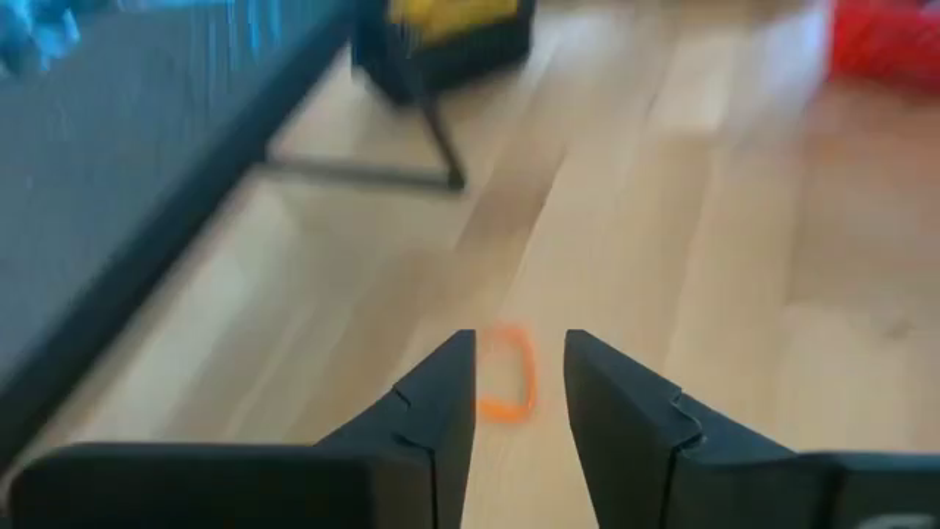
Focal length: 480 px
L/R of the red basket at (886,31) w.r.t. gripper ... right
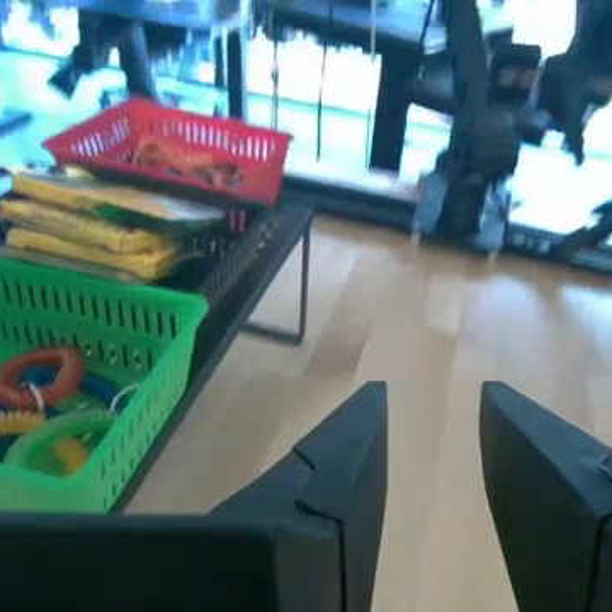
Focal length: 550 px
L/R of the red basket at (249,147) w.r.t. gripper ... left
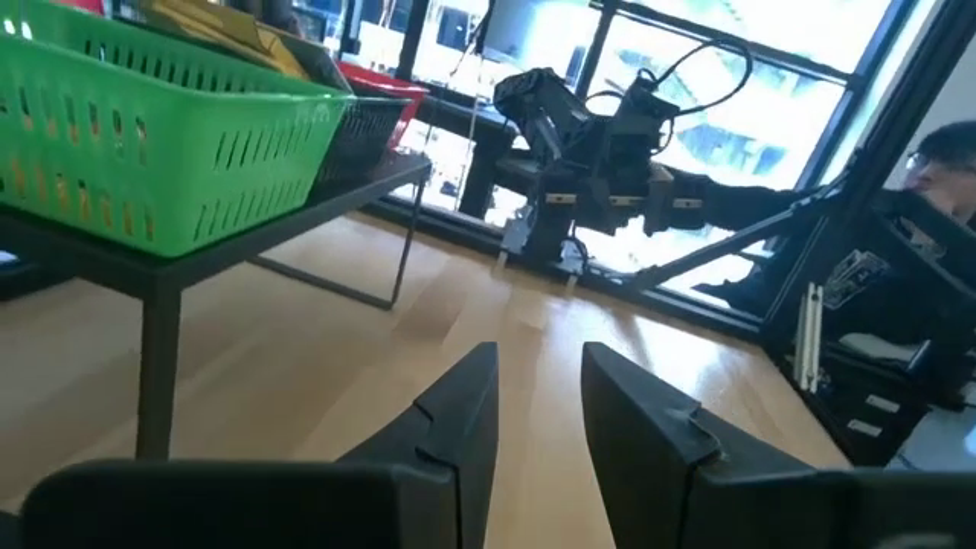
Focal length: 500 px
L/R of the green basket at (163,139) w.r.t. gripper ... left
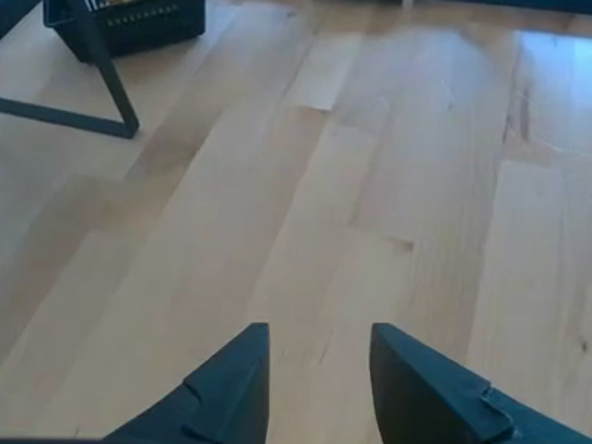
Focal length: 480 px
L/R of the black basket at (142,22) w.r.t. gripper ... left
